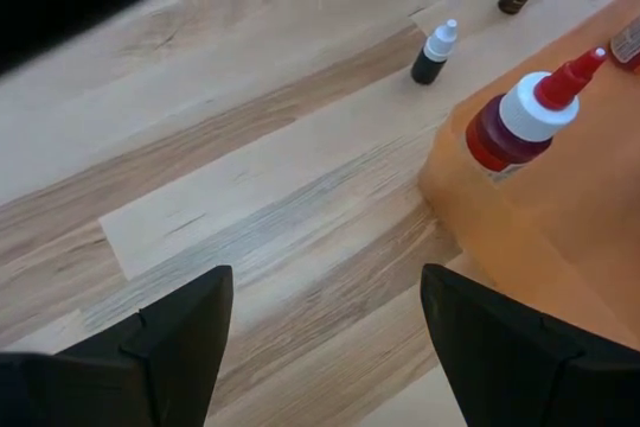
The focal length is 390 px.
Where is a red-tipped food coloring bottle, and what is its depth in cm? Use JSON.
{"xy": [514, 125], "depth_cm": 18.0}
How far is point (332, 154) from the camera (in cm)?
25.7
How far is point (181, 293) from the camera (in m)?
0.09
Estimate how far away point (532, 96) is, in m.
0.17
